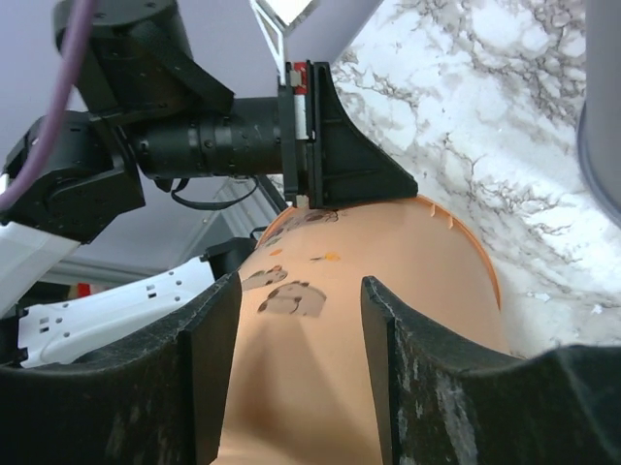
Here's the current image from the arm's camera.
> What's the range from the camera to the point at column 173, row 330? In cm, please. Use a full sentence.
The photo places the point at column 173, row 330 at a depth of 9.1 cm.
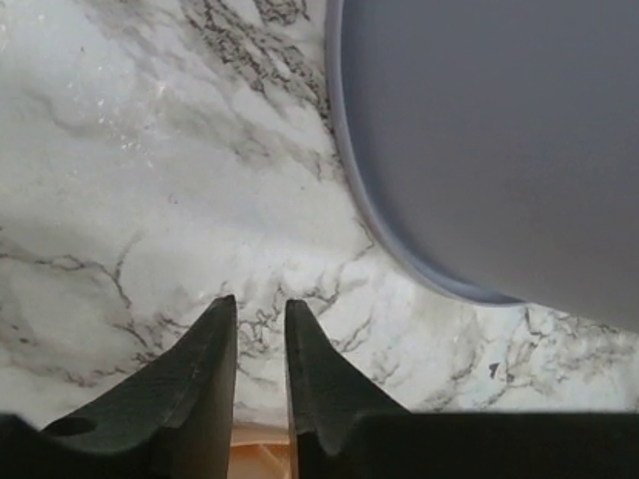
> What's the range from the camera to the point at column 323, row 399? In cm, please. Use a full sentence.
The photo places the point at column 323, row 399 at a depth of 8.4 cm.
